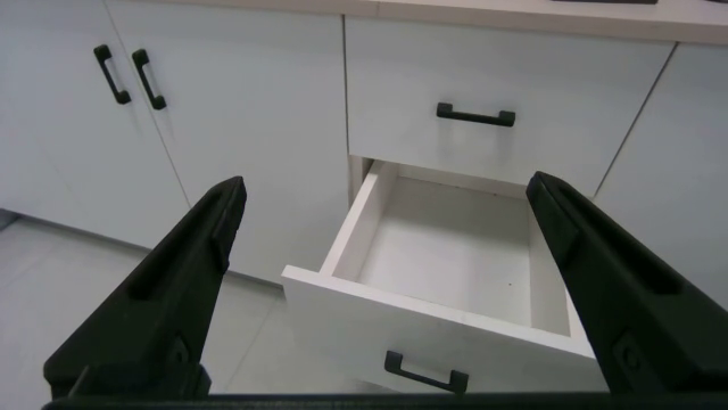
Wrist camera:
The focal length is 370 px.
Question: I'd like to know the distance between the point at (416, 339) and the drawer at (456, 262). Reply in plain English.
Answer: A straight line from the point at (416, 339) to the drawer at (456, 262) would be 26.9 cm long.

Question: please estimate depth for the drawer at (456, 262)
Reply in plain English.
Answer: In camera coordinates, the drawer at (456, 262) has a depth of 67.0 cm.

Question: I'm trying to tell which is farther from the camera, the point at (339, 254) or the point at (46, 74). Reply in plain English.
Answer: Of the point at (339, 254) and the point at (46, 74), the more remote from the camera is the point at (46, 74).

Question: What's the range from the camera to the point at (617, 144)? Reply in plain English.
Answer: The point at (617, 144) has a depth from the camera of 48.3 cm.

